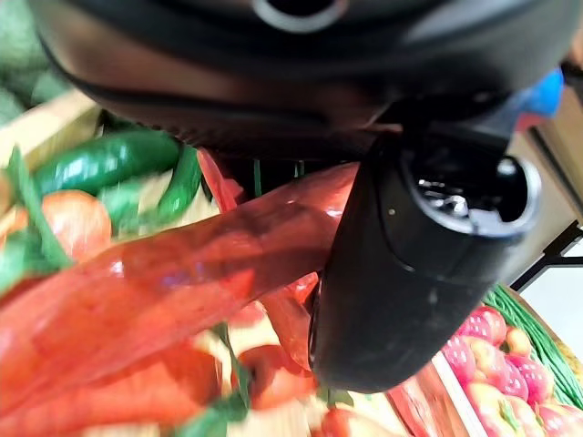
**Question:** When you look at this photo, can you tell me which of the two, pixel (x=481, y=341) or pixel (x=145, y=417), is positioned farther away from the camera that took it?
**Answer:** pixel (x=481, y=341)

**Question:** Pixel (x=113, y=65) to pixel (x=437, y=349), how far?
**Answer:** 91 mm

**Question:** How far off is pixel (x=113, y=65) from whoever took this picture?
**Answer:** 47 mm

